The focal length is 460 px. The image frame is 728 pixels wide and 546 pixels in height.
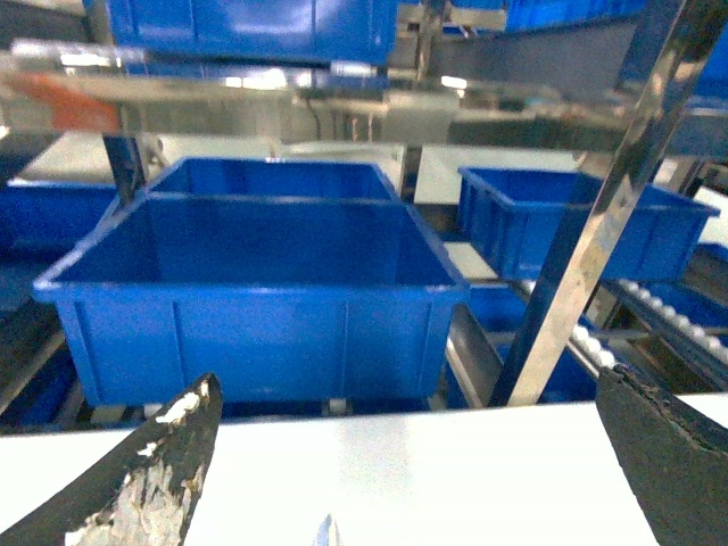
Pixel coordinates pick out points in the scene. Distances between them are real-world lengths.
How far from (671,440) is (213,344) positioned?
49.3 cm

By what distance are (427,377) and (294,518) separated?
0.774 ft

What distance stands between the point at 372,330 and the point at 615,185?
0.289 metres

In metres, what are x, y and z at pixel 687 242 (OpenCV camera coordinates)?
(0.654, -0.091, 0.964)

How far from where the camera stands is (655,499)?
0.086 metres

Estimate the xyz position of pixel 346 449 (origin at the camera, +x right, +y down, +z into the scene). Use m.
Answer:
(-0.031, 0.169, 0.475)

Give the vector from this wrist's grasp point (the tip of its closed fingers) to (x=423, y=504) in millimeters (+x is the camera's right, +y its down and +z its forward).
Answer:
(37, 186, 339)

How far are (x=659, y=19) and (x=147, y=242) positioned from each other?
71.1 centimetres

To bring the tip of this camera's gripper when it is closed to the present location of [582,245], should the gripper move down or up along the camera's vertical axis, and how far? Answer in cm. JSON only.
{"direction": "up", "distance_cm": 5.8}

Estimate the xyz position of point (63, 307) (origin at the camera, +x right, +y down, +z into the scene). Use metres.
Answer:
(-0.326, 0.023, 0.477)

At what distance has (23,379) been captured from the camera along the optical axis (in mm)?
608

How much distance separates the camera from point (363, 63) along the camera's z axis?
594 mm

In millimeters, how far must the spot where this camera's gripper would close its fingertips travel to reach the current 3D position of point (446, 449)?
418

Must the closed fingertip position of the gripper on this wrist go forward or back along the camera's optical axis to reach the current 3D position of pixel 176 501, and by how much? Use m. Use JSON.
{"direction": "back", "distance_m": 0.019}

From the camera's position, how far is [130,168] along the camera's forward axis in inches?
39.86

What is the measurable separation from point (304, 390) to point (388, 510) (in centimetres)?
18.5

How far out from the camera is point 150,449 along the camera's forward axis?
0.074 meters

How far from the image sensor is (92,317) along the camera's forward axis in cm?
48.1

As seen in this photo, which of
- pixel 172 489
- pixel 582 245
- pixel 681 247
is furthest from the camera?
pixel 681 247

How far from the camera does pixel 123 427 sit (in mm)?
508

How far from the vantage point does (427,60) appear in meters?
0.912

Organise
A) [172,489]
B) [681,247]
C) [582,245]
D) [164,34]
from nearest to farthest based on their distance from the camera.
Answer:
1. [172,489]
2. [582,245]
3. [164,34]
4. [681,247]

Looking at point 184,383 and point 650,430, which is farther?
point 184,383

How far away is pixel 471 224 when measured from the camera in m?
1.092

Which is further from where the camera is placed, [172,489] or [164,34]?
[164,34]

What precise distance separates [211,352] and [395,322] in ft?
0.693
